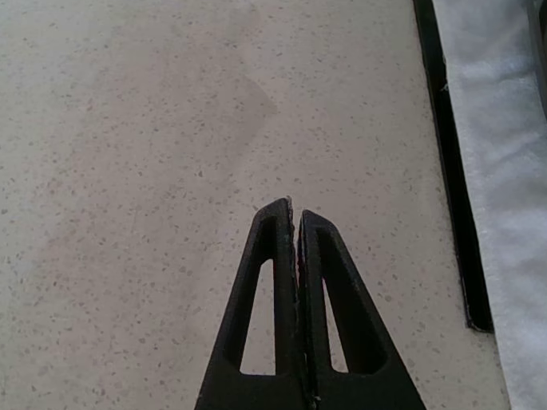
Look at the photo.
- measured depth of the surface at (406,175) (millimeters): 373
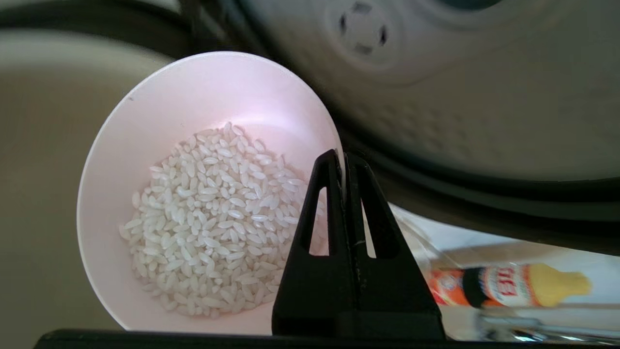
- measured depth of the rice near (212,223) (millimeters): 171
